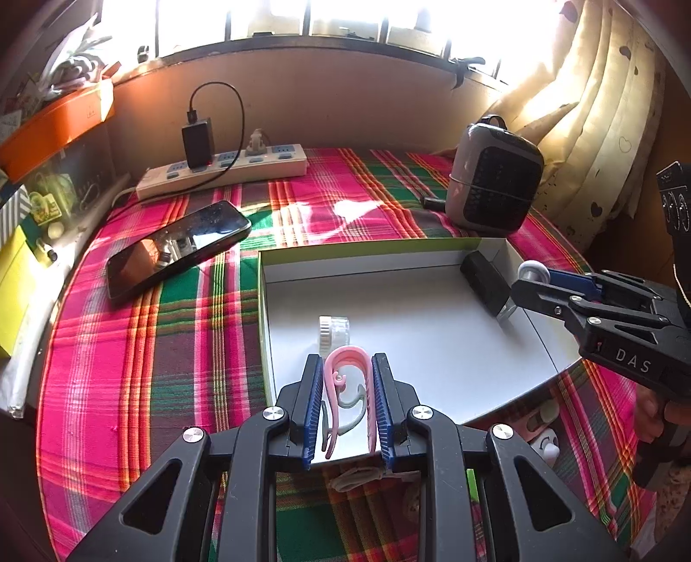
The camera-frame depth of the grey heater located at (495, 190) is 251mm.
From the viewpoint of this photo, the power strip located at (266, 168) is 321mm away.
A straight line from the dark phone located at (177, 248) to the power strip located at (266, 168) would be 173mm long.
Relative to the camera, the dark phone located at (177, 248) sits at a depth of 215mm.
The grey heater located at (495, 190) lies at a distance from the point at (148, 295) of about 369mm.
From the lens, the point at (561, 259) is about 304mm away.
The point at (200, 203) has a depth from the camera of 288mm.
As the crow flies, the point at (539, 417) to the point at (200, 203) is 409mm.
